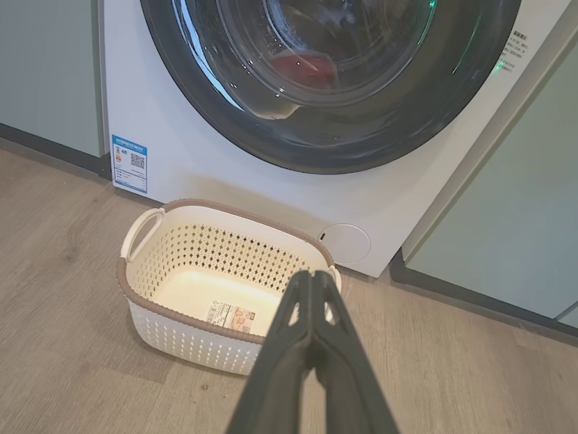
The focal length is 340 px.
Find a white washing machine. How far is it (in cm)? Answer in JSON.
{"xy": [300, 108], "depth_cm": 53.6}
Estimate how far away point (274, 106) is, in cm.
54.0
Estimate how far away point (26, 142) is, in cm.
69.5
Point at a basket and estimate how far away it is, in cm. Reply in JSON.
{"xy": [204, 273], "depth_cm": 66.4}
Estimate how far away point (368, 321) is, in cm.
72.8
